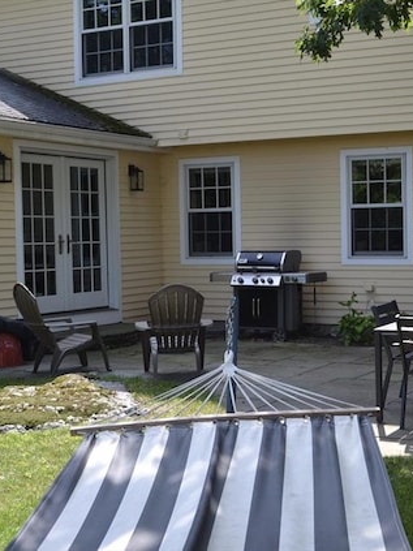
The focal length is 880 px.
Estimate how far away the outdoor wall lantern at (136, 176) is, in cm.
1254.7
